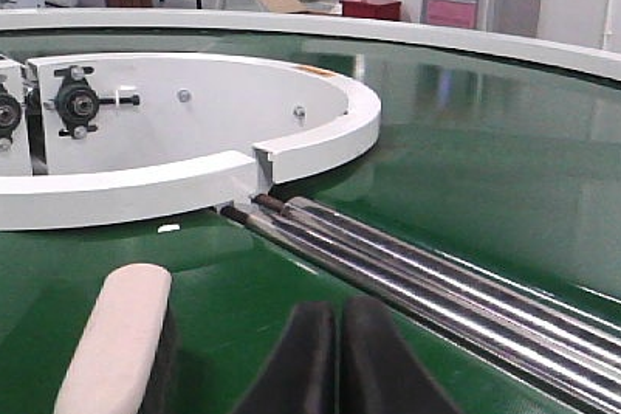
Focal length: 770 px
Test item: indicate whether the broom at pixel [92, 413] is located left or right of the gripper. Easy: left.
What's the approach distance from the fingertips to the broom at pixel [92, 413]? 0.152 metres from the fingertips.
